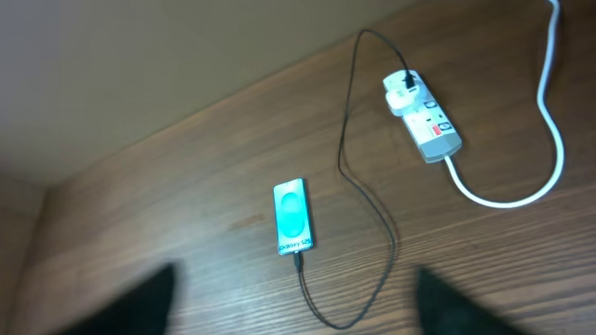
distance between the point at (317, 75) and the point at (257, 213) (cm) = 36.3
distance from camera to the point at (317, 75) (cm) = 74.0
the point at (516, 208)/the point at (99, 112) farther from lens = point at (99, 112)
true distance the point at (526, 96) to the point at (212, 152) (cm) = 66.7
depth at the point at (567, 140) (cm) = 45.8
